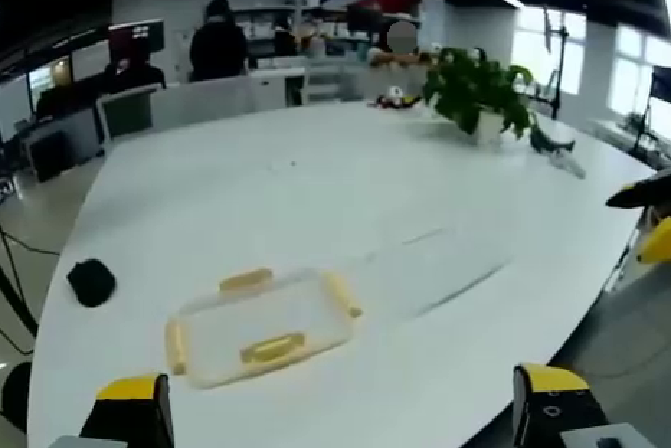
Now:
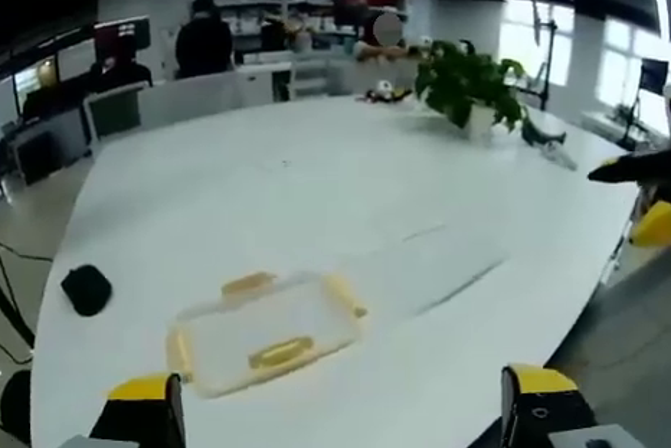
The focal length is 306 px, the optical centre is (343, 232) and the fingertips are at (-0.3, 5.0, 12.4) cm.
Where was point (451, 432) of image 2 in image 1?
[443, 433]
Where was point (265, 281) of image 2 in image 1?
[266, 278]
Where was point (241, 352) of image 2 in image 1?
[234, 346]
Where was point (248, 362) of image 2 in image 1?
[240, 356]
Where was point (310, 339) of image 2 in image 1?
[302, 335]
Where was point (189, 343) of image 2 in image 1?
[184, 335]
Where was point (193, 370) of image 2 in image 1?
[187, 362]
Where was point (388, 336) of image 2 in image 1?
[385, 336]
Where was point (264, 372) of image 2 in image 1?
[255, 366]
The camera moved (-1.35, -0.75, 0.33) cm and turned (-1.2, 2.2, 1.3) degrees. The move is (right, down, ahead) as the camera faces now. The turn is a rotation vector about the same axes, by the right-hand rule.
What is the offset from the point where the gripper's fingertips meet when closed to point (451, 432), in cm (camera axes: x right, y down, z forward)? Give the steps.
Same point in image 1: (443, 433)
Lens distortion: too large to triangulate
Depth by eye: about 20.8 cm
Right of the camera: about 9.2 cm
Down from the camera: about 17.0 cm
From the fingertips = (right, down, depth) - fingertips = (9.2, 17.0, 20.8) - (-0.3, 5.0, 12.4) = (9.5, 12.0, 8.4) cm
Between the fingers? no
